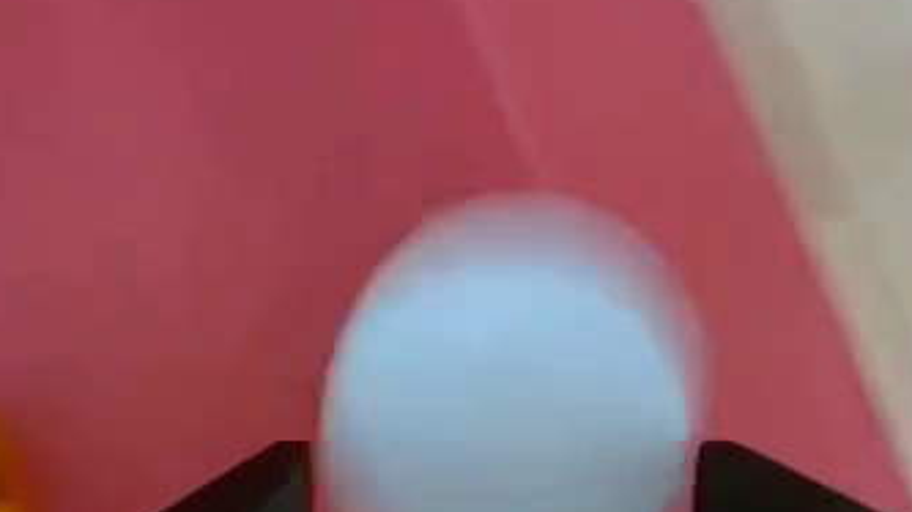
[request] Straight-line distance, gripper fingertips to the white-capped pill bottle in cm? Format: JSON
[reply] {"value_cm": 1.1}
